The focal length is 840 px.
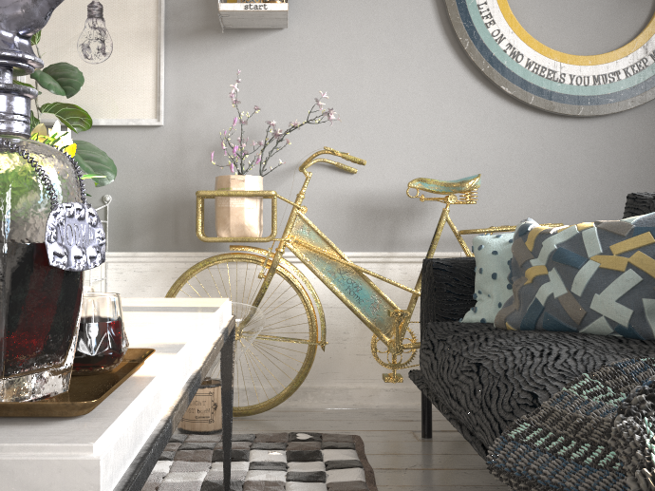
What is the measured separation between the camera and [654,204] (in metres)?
2.42

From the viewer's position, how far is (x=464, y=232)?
3087mm

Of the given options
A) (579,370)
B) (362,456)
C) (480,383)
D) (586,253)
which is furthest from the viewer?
(362,456)

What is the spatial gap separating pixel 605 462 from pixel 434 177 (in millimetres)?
2281

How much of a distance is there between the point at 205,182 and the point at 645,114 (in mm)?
1757

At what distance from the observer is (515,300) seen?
7.59 ft

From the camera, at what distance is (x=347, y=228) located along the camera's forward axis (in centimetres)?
331

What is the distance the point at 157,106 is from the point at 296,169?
0.60 meters

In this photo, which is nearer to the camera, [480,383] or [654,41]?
[480,383]

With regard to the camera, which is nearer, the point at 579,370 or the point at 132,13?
the point at 579,370

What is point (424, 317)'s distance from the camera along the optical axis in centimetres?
274

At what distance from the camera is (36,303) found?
70 cm

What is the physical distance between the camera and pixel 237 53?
10.8ft

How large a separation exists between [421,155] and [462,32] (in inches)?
20.0

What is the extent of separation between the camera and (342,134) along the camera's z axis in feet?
10.8

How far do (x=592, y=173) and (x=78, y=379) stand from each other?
286cm

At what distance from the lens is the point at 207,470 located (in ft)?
7.68

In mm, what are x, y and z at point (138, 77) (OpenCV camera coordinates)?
(-746, -661, 3237)

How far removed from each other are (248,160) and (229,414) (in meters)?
1.48

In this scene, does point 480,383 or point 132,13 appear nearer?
point 480,383

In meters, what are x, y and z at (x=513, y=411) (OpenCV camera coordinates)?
(0.34, 0.30, 1.60)

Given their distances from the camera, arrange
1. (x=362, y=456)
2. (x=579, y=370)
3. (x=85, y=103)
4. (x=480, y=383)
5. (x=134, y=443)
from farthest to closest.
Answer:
(x=85, y=103) → (x=362, y=456) → (x=480, y=383) → (x=579, y=370) → (x=134, y=443)

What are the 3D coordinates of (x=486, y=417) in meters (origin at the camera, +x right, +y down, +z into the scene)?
(0.31, 0.34, 1.70)
